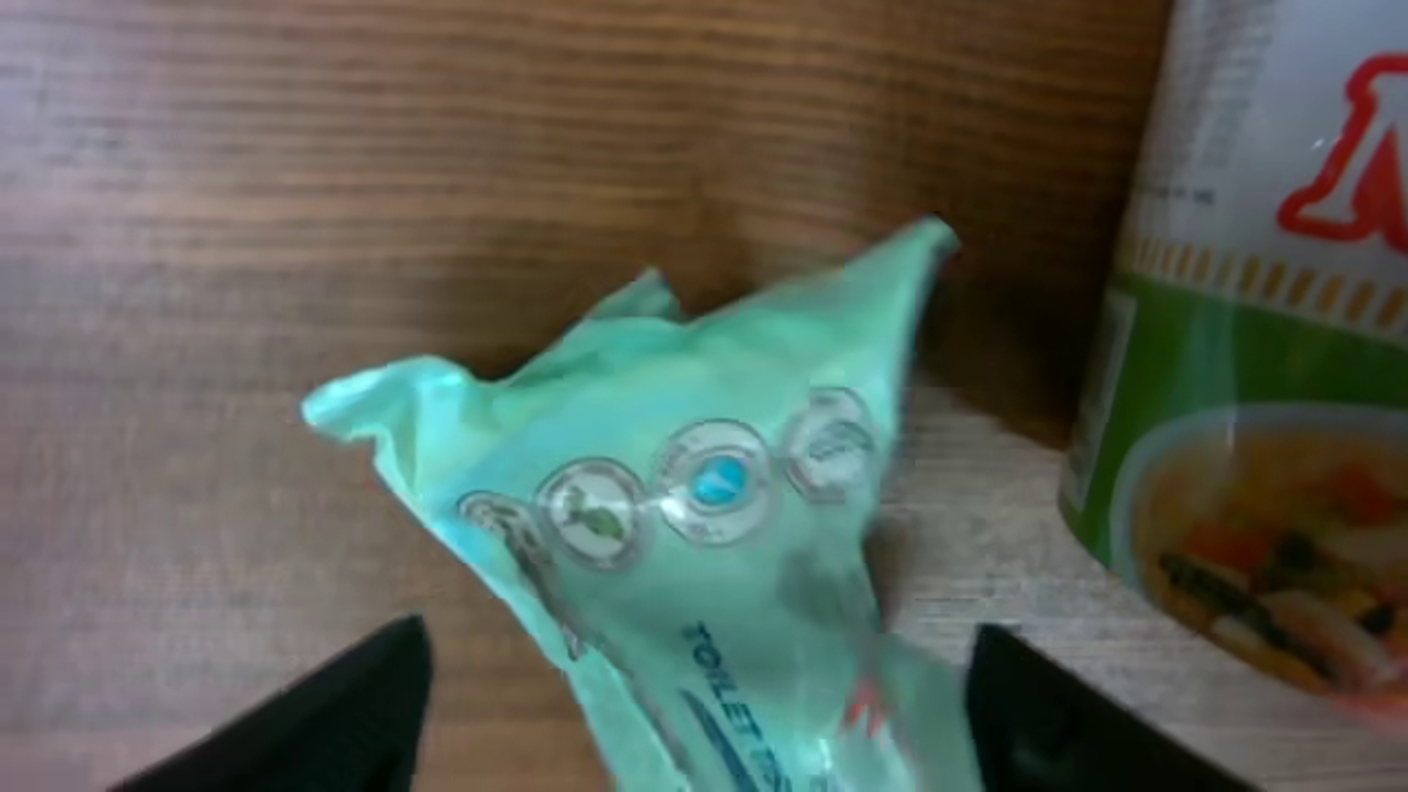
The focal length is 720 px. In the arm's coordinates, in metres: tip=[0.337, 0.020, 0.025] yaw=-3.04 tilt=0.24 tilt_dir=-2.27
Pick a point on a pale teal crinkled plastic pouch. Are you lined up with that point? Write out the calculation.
Pale teal crinkled plastic pouch: pixel (705, 529)
Where the gripper would land: (690, 635)
Error right in the picture ≈ 0.002 m
Error up in the picture ≈ 0.016 m
Picture right, in the arm's axes = (cos(yaw), sin(yaw)) = (cos(-3.04), sin(-3.04)) = (-0.995, -0.101)
Picture up, in the arm's axes = (-sin(yaw), cos(yaw)) = (0.101, -0.995)
Move = error right × picture right + error up × picture up = 0.002 × (-0.995, -0.101) + 0.016 × (0.101, -0.995) = (0.000, -0.016) m
New position = tip + move = (0.337, 0.020) + (0.000, -0.016) = (0.337, 0.004) m
Length of the move = √(0.000² + (-0.016)²) = 0.016 m
Lined up (within 0.02 m)? 0.016 < 0.02, so yes
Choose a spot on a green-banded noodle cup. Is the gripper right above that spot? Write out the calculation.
Green-banded noodle cup: pixel (1263, 377)
Where the gripper would land: (690, 635)
Error right in the picture ≈ 0.061 m
Error up in the picture ≈ 0.040 m
Picture right, in the arm's axes = (cos(yaw), sin(yaw)) = (cos(-3.04), sin(-3.04)) = (-0.995, -0.101)
Picture up, in the arm's axes = (-sin(yaw), cos(yaw)) = (0.101, -0.995)
Move = error right × picture right + error up × picture up = 0.061 × (-0.995, -0.101) + 0.040 × (0.101, -0.995) = (-0.057, -0.046) m
New position = tip + move = (0.337, 0.020) + (-0.057, -0.046) = (0.280, -0.026) m
Length of the move = √((-0.057)² + (-0.046)²) = 0.073 m
Lined up (within 0.02 m)? 0.073 ≥ 0.02, so no
